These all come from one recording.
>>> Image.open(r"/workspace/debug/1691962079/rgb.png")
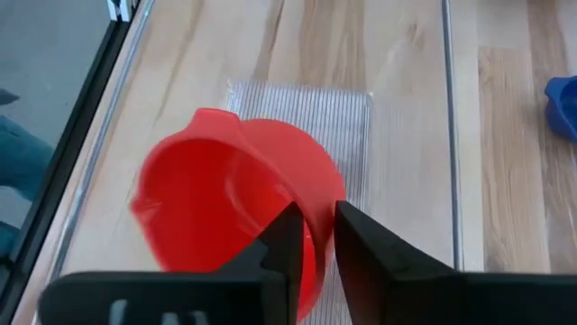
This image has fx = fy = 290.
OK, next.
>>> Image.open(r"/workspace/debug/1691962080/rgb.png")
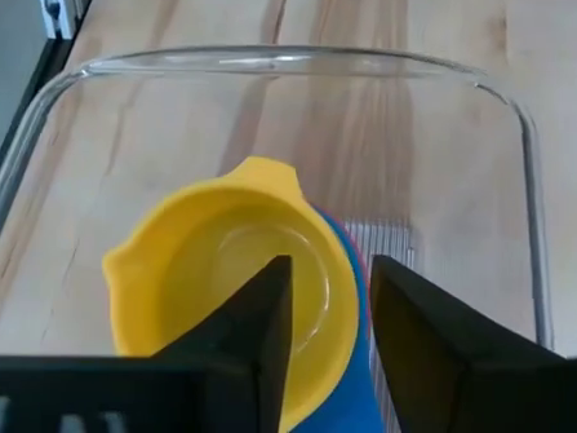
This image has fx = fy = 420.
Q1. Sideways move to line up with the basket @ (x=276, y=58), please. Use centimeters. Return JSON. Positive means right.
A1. {"right_cm": -2.2}

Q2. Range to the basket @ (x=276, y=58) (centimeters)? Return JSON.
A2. {"answer_cm": 25.7}

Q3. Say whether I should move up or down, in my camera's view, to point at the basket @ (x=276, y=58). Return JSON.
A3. {"answer": "up"}

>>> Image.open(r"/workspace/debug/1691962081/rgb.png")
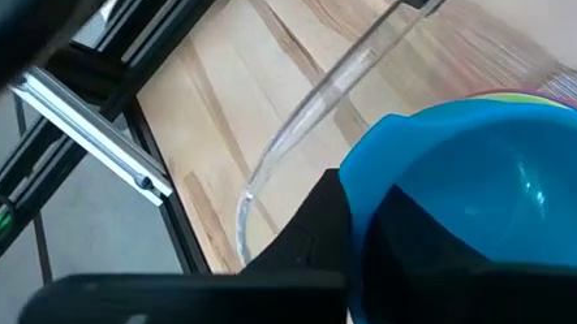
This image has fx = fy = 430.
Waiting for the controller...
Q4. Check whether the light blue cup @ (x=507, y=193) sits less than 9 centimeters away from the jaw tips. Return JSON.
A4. {"answer": true}

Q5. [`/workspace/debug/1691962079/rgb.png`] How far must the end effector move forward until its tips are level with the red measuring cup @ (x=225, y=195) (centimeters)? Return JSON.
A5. {"answer_cm": 4.1}

